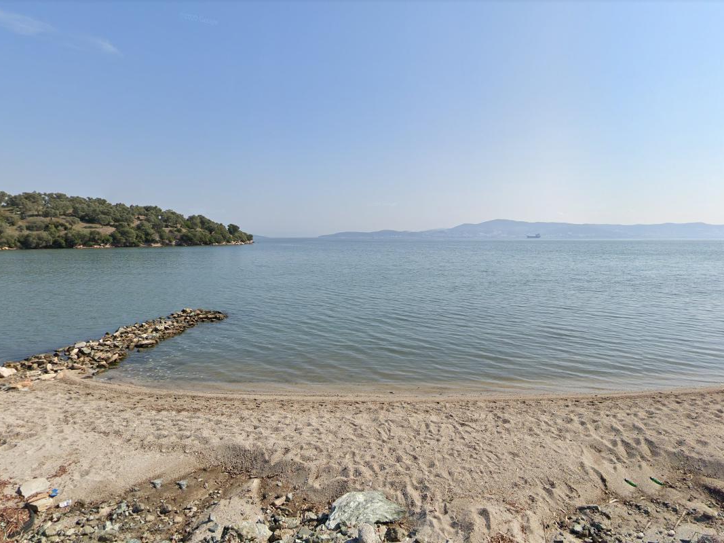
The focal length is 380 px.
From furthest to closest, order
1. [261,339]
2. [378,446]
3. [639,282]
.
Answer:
[639,282] > [261,339] > [378,446]

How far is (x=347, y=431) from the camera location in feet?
31.1

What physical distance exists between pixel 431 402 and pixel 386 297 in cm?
2046

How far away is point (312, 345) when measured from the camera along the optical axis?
18915mm

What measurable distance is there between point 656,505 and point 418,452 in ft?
14.1

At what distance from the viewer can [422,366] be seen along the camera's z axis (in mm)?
15687

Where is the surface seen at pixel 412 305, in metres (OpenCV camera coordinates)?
(3.93, 2.69, 28.64)

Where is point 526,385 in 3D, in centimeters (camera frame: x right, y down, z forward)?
(606, 421, 1371)

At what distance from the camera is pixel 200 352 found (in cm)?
1811

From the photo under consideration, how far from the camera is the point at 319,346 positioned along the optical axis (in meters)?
18.7

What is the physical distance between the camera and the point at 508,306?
27730 mm

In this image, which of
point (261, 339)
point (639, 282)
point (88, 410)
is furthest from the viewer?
point (639, 282)

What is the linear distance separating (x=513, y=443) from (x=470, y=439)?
98 centimetres

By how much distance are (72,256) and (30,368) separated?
8081 centimetres

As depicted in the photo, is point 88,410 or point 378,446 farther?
point 88,410

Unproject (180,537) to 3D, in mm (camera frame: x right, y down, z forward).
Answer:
(-2746, 4051, 5746)

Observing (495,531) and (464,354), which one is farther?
(464,354)

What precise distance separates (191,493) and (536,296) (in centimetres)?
3135

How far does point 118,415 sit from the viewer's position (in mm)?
10611

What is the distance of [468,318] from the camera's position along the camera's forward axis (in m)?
24.0

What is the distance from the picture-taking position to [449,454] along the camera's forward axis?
821cm

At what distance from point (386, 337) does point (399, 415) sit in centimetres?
936

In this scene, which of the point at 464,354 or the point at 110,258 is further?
the point at 110,258
